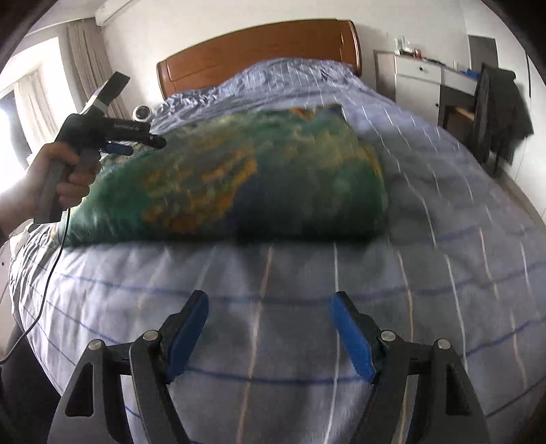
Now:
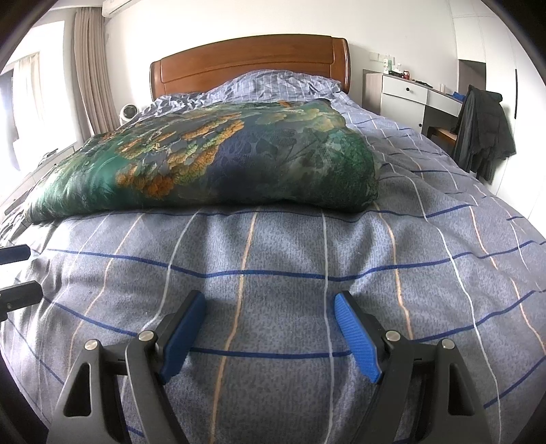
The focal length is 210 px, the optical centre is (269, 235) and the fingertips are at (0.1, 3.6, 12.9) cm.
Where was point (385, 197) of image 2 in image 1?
[395, 224]
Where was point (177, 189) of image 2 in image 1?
[200, 227]
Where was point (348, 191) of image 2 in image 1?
[360, 220]
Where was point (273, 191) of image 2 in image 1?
[290, 225]
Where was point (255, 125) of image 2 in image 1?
[268, 167]
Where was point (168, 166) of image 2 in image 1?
[190, 206]
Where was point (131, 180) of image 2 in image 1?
[156, 217]
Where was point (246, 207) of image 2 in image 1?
[263, 239]
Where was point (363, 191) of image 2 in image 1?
[373, 222]
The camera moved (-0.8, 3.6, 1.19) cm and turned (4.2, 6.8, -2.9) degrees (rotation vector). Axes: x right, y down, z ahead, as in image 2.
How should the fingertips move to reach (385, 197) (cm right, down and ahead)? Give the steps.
In image 1: (395, 224)
Lens distortion: too large to triangulate
Depth ≈ 16.1 cm
Right of the camera ≈ 10.1 cm
Down from the camera ≈ -3.3 cm
From the fingertips = (right, down, depth) - fingertips = (10.1, -3.3, 16.1) - (0.1, 3.6, 12.9) = (10.0, -6.9, 3.2) cm
Between the fingers? no
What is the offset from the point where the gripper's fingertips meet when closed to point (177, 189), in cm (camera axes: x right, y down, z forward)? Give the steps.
In image 1: (200, 227)
Lens distortion: too large to triangulate
Depth ≈ 14.8 cm
Right of the camera ≈ -7.1 cm
Down from the camera ≈ -3.6 cm
From the fingertips = (right, down, depth) - fingertips = (-7.1, -3.6, 14.8) - (0.1, 3.6, 12.9) = (-7.2, -7.2, 1.9) cm
Between the fingers? no
